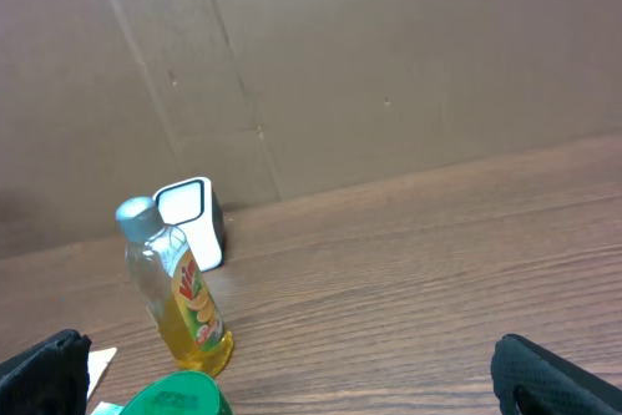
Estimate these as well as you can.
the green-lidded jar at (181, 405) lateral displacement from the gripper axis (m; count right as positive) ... -0.068
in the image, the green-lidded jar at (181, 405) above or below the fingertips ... below
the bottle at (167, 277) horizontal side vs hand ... left
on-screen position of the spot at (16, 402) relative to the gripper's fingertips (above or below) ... below
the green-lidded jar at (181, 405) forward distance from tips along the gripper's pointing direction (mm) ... 87
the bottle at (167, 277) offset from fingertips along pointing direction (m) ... 0.191
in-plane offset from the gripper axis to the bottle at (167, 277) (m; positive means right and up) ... (-0.105, -0.111)
